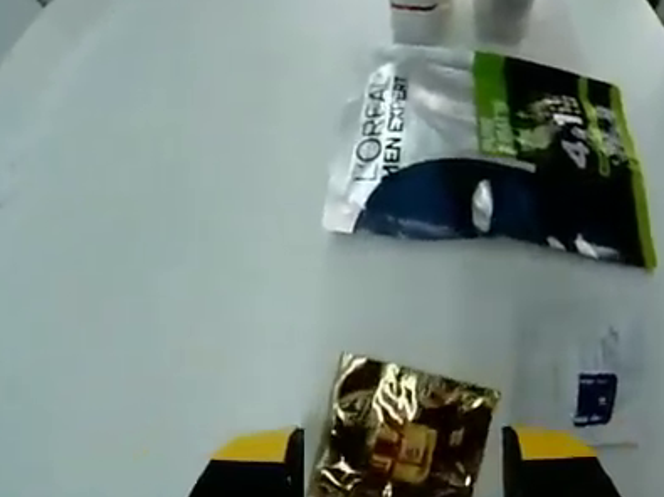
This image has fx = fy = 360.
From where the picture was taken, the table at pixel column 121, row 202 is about 17.8 centimeters away.
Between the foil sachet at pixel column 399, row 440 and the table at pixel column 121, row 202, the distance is 18.7 centimeters.
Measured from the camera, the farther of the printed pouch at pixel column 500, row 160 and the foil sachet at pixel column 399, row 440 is the printed pouch.
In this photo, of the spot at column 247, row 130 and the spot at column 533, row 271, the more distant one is the spot at column 247, row 130.
